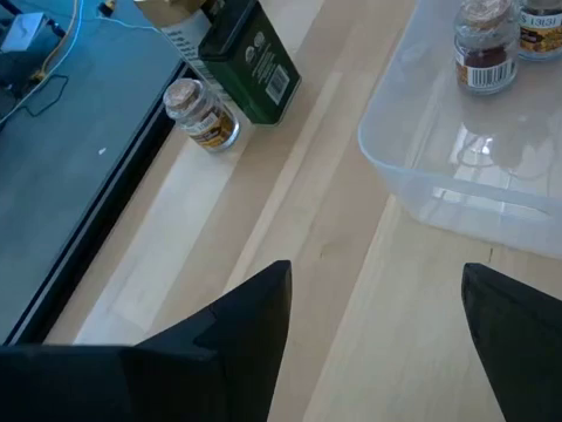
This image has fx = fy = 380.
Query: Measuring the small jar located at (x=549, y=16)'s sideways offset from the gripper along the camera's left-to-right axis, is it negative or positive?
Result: positive
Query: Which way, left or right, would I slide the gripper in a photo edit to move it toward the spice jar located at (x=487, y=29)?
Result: right
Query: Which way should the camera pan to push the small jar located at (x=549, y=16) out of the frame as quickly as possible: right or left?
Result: left
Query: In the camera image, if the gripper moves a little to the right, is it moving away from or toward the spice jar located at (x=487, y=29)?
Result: toward
